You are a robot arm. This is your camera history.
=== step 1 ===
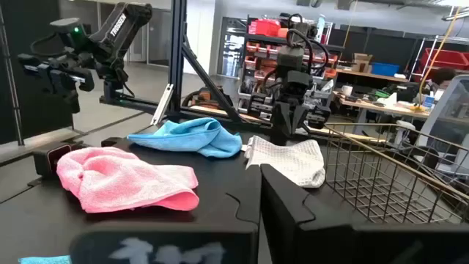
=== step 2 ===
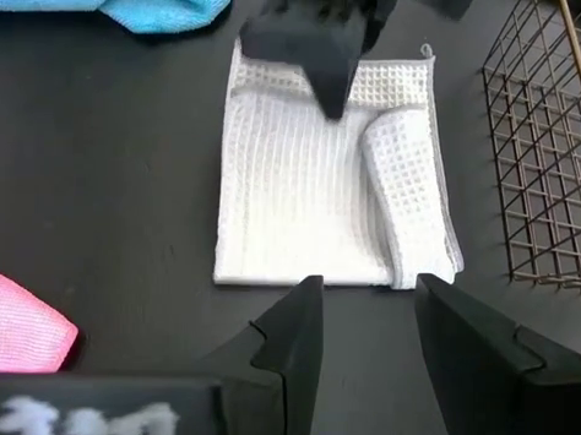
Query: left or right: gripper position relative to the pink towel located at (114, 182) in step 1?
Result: Right.
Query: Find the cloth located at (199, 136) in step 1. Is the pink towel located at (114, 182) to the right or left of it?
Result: Left.
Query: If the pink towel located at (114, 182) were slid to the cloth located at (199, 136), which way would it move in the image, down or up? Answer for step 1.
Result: Up.
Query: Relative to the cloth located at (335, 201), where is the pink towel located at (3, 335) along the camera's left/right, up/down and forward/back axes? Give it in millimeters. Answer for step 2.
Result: 170 millimeters to the left, then 73 millimeters down, then 98 millimeters back.
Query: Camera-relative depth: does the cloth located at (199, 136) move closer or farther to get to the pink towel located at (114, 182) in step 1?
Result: Closer.
